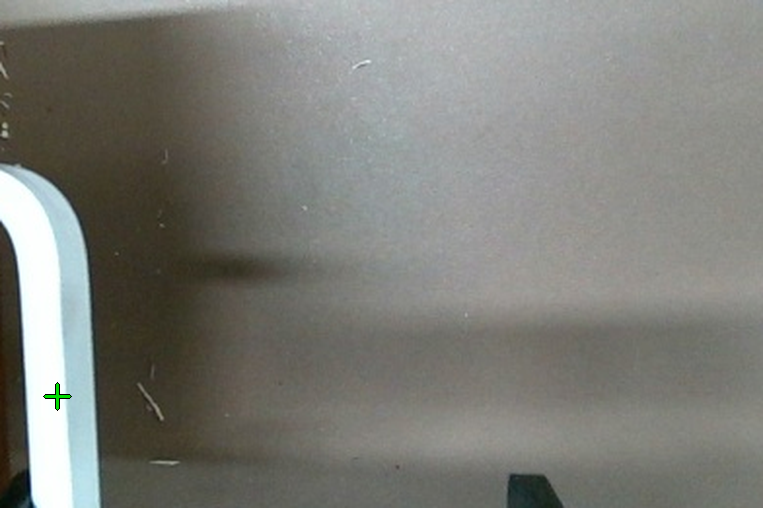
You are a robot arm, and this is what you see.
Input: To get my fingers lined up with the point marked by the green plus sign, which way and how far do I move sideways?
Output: left: 3.8 cm
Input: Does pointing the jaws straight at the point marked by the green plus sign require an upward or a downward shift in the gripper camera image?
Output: up
